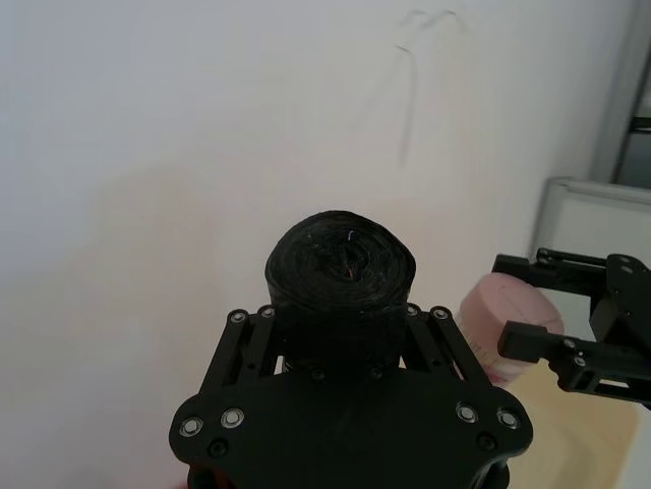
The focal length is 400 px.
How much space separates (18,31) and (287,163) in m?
0.18

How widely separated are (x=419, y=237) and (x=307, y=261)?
1.254 ft

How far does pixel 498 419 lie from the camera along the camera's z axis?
104 mm

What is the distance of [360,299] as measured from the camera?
0.404ft

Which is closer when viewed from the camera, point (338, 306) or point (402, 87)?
point (338, 306)

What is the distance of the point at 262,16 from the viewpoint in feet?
0.91

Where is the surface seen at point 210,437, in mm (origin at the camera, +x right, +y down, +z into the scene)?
(-29, 49, 101)

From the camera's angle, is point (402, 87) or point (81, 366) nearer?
point (81, 366)

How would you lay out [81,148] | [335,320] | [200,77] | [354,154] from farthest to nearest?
1. [354,154]
2. [200,77]
3. [81,148]
4. [335,320]

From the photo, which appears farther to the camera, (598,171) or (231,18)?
(598,171)

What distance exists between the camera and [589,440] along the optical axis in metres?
0.43

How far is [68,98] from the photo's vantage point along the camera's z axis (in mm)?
211

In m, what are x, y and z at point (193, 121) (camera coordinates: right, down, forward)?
(-0.086, -0.082, 0.263)

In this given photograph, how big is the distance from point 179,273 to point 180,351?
0.203 feet

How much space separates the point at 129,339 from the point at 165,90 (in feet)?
0.53

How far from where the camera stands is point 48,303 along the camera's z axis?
0.22m

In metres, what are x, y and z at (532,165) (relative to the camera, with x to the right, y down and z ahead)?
(0.353, -0.137, 0.676)

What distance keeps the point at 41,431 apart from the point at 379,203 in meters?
0.33

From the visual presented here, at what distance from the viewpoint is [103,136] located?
0.745 feet

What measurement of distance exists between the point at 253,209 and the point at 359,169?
0.400 feet

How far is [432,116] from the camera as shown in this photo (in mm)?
441

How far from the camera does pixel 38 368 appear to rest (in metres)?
0.23

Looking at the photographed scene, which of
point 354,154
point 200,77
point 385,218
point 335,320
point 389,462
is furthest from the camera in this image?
point 385,218
